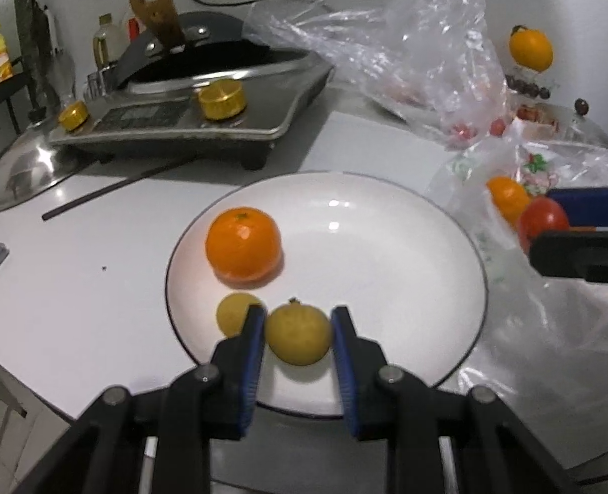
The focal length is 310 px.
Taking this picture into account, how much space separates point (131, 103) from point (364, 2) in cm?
51.6

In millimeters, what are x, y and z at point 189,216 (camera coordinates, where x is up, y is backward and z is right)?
(25, -246, -97)

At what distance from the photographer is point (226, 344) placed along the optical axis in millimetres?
96

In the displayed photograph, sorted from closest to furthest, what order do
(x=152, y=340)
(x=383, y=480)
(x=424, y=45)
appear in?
(x=383, y=480) → (x=152, y=340) → (x=424, y=45)

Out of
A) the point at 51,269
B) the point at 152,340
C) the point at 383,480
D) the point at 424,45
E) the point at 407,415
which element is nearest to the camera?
the point at 407,415

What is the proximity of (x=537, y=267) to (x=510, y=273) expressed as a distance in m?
0.06

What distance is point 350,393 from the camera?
0.08 m

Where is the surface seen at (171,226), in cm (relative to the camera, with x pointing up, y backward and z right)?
(1.6, -23.6, -10.9)

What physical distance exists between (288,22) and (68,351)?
1.527 ft

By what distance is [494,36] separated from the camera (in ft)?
1.51

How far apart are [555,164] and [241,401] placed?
35.6cm

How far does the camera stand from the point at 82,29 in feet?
1.75

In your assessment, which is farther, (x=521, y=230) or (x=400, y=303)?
(x=400, y=303)

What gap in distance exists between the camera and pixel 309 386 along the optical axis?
0.12 meters

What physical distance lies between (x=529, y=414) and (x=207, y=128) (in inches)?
11.74

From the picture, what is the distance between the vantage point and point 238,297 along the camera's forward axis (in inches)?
5.72

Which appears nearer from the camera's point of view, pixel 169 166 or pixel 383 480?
pixel 383 480

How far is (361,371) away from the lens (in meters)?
0.08

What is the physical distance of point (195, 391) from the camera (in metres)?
0.07

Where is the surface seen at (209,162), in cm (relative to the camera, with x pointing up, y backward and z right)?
(9.3, -31.8, -10.4)

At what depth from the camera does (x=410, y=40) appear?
0.29 meters

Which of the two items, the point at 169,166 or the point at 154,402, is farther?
the point at 169,166
